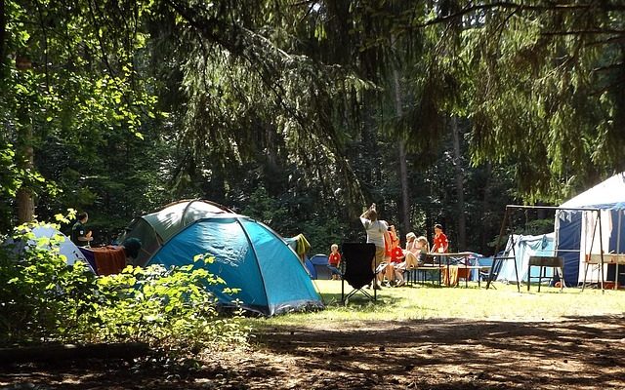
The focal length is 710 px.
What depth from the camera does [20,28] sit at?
19.9ft

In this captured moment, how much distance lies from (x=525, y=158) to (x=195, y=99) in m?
4.25

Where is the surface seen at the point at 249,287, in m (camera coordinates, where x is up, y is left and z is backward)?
(-1.13, 0.77, -8.66)

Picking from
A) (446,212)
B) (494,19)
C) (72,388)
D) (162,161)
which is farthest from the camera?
(446,212)

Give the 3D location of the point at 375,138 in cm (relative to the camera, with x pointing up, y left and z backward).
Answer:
(276, -310, -3481)

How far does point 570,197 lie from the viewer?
21906mm

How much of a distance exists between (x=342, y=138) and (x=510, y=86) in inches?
94.8

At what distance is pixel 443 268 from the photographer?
15.9 m

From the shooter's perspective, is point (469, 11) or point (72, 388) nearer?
point (72, 388)

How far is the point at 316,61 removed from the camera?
6250 millimetres

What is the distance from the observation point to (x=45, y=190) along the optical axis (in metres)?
5.73

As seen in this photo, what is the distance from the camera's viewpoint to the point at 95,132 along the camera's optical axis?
6965mm

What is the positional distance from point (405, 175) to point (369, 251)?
22.7 meters

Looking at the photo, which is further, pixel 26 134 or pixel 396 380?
pixel 26 134

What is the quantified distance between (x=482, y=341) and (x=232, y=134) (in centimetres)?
279

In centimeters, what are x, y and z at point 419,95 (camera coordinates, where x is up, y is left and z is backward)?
(104, -111, -738)

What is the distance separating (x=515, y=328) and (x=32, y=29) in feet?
17.4

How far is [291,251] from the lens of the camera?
9.55 m

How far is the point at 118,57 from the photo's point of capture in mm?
6051

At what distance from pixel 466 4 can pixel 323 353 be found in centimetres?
311

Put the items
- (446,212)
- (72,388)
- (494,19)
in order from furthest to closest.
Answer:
(446,212)
(494,19)
(72,388)

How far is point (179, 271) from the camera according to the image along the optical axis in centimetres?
536

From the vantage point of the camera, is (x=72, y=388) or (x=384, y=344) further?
(x=384, y=344)
